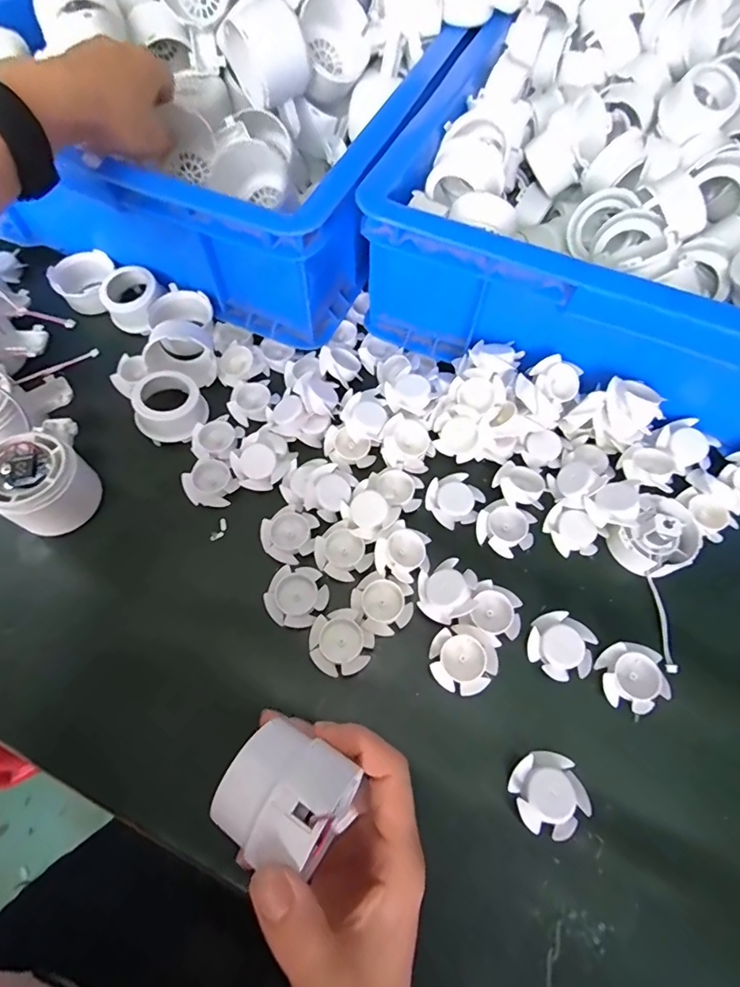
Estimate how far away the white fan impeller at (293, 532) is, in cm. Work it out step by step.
Edge pixels: (260, 526), (319, 526)
Real size ≈ 4.2 cm
Size in the image = 319 − 260 = 59 px
Focal length ≈ 470 px
Depth = focal length × real size / size in the image = 470 × 4.2 / 59 = 33.5 cm
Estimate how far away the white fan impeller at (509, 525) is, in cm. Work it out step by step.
Edge pixels: (478, 514), (532, 544)
Real size ≈ 4.5 cm
Size in the image = √((532 − 478)² + (544 − 514)²) = 62 px
Depth = focal length × real size / size in the image = 470 × 4.5 / 62 = 34.1 cm
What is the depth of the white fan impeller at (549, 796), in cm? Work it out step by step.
Edge pixels: (529, 752), (569, 838)
Real size ≈ 5.4 cm
Size in the image = √((569 − 529)² + (838 − 752)²) = 95 px
Depth = focal length × real size / size in the image = 470 × 5.4 / 95 = 26.7 cm
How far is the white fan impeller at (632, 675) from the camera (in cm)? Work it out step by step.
Edge pixels: (601, 684), (669, 684)
Real size ≈ 4.3 cm
Size in the image = 669 − 601 = 68 px
Depth = focal length × real size / size in the image = 470 × 4.3 / 68 = 29.7 cm
